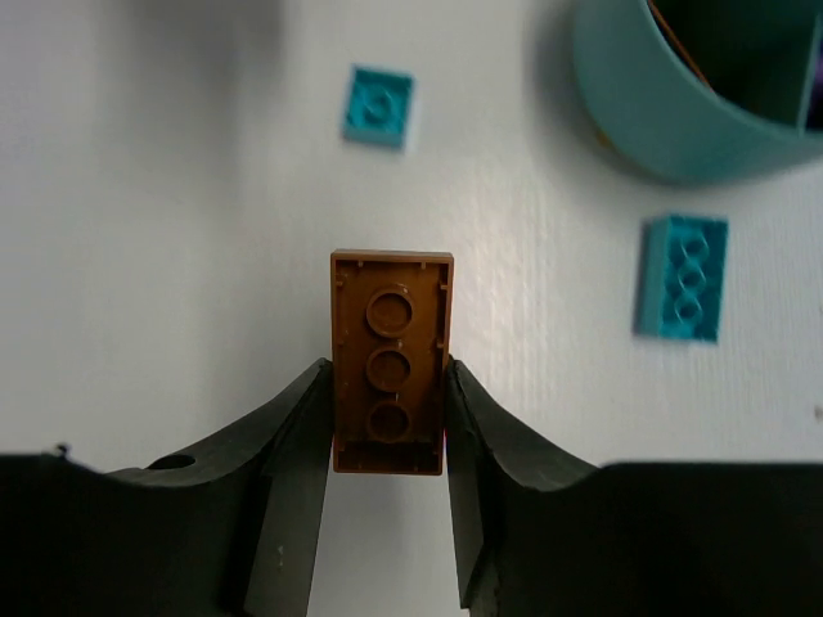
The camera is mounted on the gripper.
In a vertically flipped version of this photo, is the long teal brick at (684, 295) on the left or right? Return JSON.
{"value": "right"}
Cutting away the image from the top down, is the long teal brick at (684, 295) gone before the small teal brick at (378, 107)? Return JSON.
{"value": "no"}
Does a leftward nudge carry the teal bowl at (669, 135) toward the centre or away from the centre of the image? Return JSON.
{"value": "toward the centre"}
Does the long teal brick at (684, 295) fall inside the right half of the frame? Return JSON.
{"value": "yes"}
